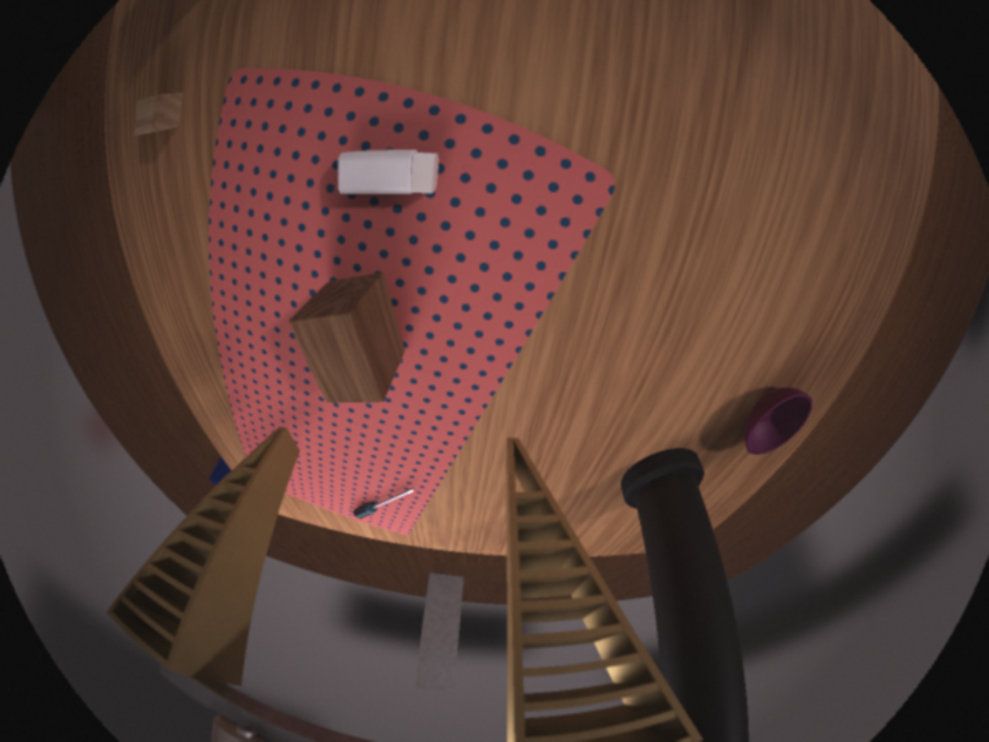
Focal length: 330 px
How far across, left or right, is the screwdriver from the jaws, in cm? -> Left: 11.2 cm
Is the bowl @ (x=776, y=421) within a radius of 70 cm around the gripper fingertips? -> Yes
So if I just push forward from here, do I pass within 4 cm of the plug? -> No
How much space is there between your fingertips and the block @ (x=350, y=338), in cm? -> About 7.4 cm
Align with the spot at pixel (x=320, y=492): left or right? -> Left
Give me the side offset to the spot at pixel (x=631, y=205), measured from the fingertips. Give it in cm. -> Right: 10.8 cm
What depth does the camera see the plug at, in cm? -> About 13.2 cm
